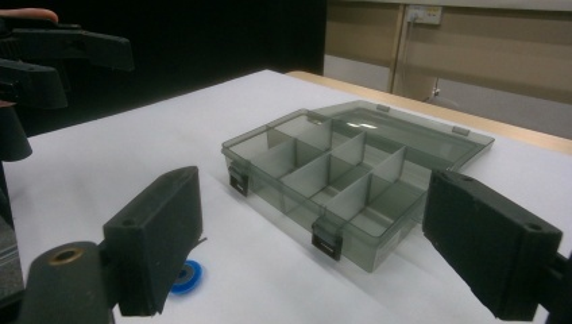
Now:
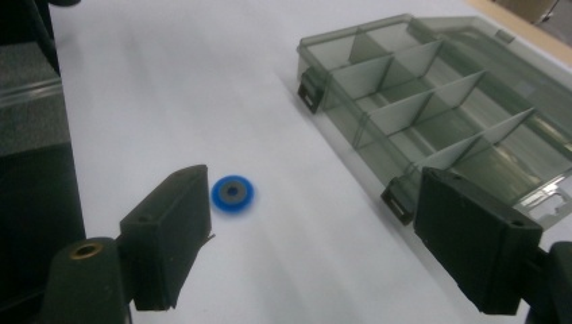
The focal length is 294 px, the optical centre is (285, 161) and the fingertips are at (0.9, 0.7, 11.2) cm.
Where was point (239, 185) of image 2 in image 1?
[187, 267]
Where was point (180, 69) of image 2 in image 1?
[125, 192]
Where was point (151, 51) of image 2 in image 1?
[97, 186]
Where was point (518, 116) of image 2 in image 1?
[396, 154]
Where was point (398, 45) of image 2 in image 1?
[303, 131]
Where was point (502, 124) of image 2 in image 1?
[386, 162]
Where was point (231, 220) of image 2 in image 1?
[184, 300]
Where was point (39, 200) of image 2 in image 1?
out of view
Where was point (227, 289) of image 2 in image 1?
out of view
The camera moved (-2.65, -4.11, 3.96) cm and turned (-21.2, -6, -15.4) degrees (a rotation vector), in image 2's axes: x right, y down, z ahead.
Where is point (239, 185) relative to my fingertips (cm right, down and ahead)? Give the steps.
In image 1: (187, 267)
Lens distortion: small
Without the rotation = (187, 267) rotated by (21.2, 6, 15.4) degrees = (215, 130)
Parallax in y = 130 − 185 = -55 px
Pixels from centre = 130 − 161 = -31 px
Depth = (focal length × move down − pixels from centre × move ahead) ÷ parallax = (294 × (-4.11) − (-31) × 3.96) ÷ (-55) = (-1208.34 − (-122.76)) ÷ (-55) = -1085.58 ÷ (-55) = 19.7 cm
Right of the camera = (x − centre x) × depth ÷ focal length = (239 − 285) × 19.7 ÷ 294 = -3.1 cm
Down from the camera = (y − centre y) × depth ÷ focal length = (185 − 161) × 19.7 ÷ 294 = 1.6 cm
From the fingertips = (right, down, depth) − fingertips = (-3.1, 1.6, 19.7) − (0.9, 0.7, 11.2) = (-4.0, 0.9, 8.5) cm
Between the fingers? no
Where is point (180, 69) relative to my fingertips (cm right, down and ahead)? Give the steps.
In image 1: (125, 192)
Lens distortion: small
Without the rotation = (125, 192) rotated by (21.2, 6, 15.4) degrees = (168, 43)
Parallax in y = 43 − 69 = -26 px
Pixels from centre = 43 − 161 = -118 px
Depth = (focal length × move down − pixels from centre × move ahead) ÷ parallax = (294 × (-4.11) − (-118) × 3.96) ÷ (-26) = (-1208.34 − (-467.28)) ÷ (-26) = -741.06 ÷ (-26) = 28.5 cm
Right of the camera = (x − centre x) × depth ÷ focal length = (180 − 285) × 28.5 ÷ 294 = -10.2 cm
Down from the camera = (y − centre y) × depth ÷ focal length = (69 − 161) × 28.5 ÷ 294 = -8.9 cm
From the fingertips = (right, down, depth) − fingertips = (-10.2, -8.9, 28.5) − (0.9, 0.7, 11.2) = (-11.1, -9.6, 17.3) cm
Between the fingers? no
